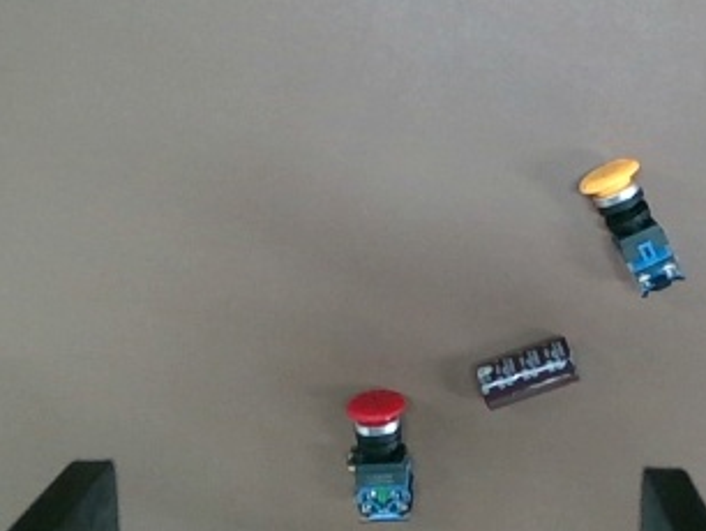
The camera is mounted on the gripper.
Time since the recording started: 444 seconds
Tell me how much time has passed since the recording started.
444 seconds
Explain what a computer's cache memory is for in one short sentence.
Cache memory keeps frequently used data close to the processor so it can be accessed quickly.
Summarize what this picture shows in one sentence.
Two push-button switches, one with a red cap and one with a yellow cap, lie on a plain grayish-brown surface with a dark cylindrical component, and dark gripper fingers show at the bottom corners.
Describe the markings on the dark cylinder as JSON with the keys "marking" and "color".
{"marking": "printed characters and a stripe", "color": "white"}
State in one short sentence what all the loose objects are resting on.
The loose objects are resting on a plain grayish-brown surface.
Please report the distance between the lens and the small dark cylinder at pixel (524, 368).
56 centimetres.
